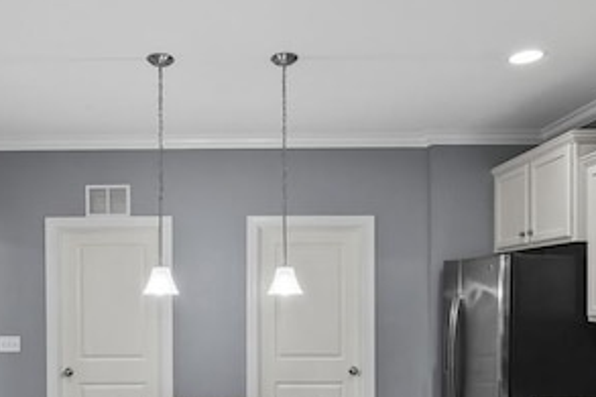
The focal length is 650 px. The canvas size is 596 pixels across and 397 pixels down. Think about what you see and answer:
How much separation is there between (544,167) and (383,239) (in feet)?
4.12

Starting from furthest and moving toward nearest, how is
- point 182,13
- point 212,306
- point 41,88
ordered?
point 212,306, point 41,88, point 182,13

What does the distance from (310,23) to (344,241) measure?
2.34m

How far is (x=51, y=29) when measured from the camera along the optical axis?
9.57 ft

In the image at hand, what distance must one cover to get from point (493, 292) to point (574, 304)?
1.42ft

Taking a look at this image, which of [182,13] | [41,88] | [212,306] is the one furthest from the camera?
[212,306]

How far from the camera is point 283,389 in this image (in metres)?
4.82

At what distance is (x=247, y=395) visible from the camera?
4.77 m

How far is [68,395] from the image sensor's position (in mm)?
4654

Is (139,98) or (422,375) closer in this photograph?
(139,98)

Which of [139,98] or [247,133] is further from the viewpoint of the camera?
[247,133]

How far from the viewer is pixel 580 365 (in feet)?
12.3

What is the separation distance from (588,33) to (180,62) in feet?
6.28

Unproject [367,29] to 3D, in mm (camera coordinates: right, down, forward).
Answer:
(292, -731, 3053)

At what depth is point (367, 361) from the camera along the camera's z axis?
4.85 metres

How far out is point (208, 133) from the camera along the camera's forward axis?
4.84 metres

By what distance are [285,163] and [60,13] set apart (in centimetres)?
247

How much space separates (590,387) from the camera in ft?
12.2

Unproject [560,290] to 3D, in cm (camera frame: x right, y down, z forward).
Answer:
(147, 54, 380)

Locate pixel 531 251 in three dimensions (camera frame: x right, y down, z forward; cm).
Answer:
(154, 37, 447)

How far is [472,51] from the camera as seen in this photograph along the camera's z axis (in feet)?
11.1

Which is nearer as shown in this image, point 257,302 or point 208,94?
point 208,94

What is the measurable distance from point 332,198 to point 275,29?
2.18 metres
